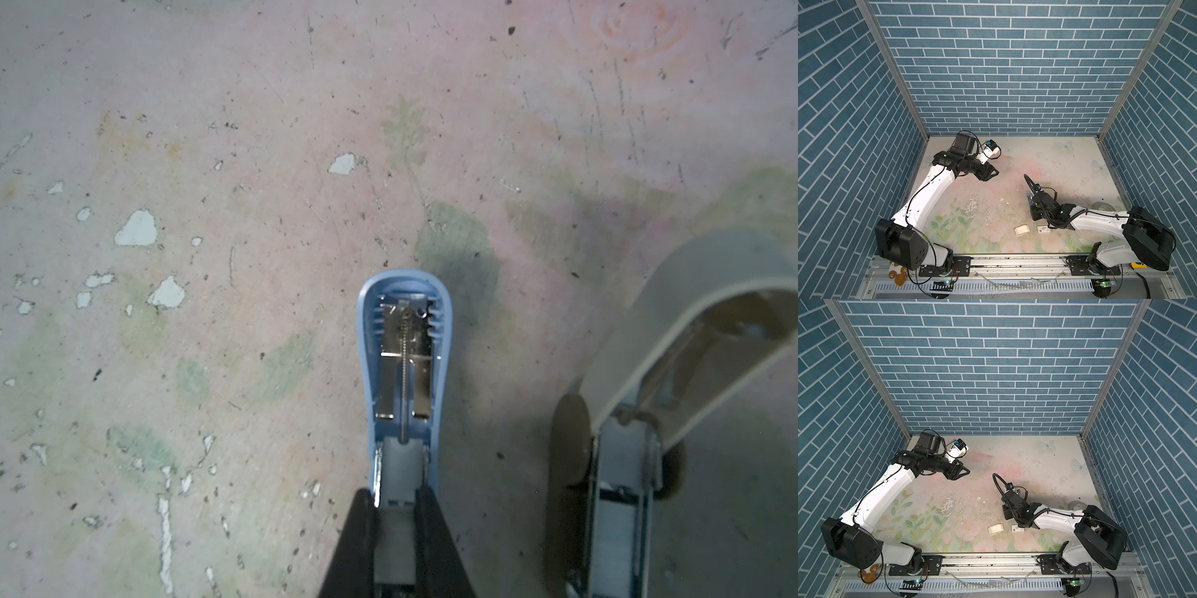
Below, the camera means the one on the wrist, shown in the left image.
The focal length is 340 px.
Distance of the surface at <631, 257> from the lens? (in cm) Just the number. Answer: 13.3
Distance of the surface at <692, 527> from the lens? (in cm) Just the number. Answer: 11.1
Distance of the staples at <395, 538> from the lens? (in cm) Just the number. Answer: 8.1
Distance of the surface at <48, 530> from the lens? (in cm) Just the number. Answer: 12.8
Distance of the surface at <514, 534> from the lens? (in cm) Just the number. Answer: 11.5
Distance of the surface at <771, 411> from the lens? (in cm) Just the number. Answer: 11.7
